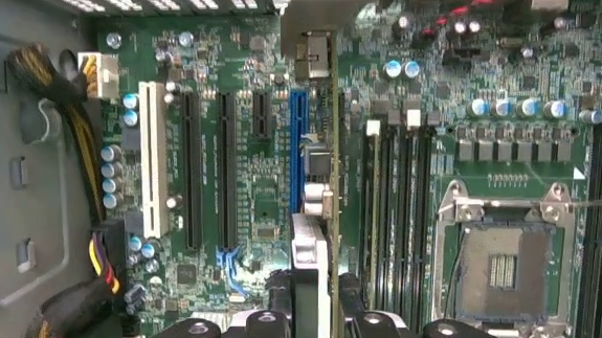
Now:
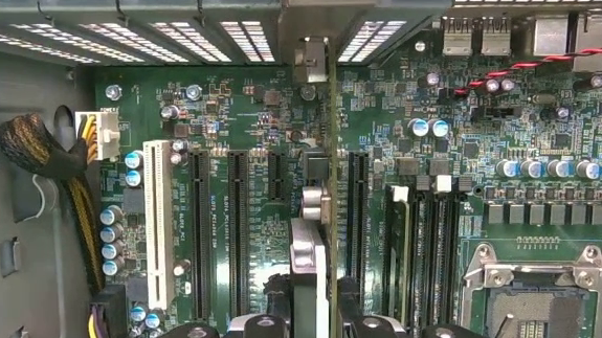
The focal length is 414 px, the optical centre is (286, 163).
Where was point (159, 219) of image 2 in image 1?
[153, 153]
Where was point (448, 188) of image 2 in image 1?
[418, 123]
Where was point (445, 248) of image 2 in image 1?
[418, 184]
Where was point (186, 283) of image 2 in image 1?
[179, 217]
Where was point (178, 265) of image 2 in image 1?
[171, 198]
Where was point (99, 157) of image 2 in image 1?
[99, 94]
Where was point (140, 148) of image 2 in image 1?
[137, 90]
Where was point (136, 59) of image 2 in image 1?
[132, 5]
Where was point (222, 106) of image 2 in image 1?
[211, 52]
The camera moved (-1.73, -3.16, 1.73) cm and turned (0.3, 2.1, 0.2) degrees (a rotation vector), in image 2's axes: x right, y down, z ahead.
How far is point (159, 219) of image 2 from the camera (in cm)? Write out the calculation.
Match in image 1: (153, 153)
Lens distortion: small
Without the rotation = (153, 153) rotated by (-0.3, -2.1, -0.2) degrees = (136, 156)
Shift in y = 156 - 219 = -63 px
Pixels from centre = 156 - 163 = -7 px
Depth = (focal length * move down - pixels from centre * move ahead) / shift = (414 * (-3.16) - (-7) * 1.73) / (-63) = (-1308.24 - (-12.11)) / (-63) = -1296.13 / (-63) = 20.6 cm
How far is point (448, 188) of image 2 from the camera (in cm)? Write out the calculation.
Match in image 1: (418, 123)
Lens distortion: small
Without the rotation = (418, 123) rotated by (-0.3, -2.1, -0.2) degrees = (401, 125)
Shift in y = 125 - 188 = -63 px
Pixels from centre = 125 - 163 = -38 px
Depth = (focal length * move down - pixels from centre * move ahead) / shift = (414 * (-3.16) - (-38) * 1.73) / (-63) = (-1308.24 - (-65.74)) / (-63) = -1242.5 / (-63) = 19.7 cm
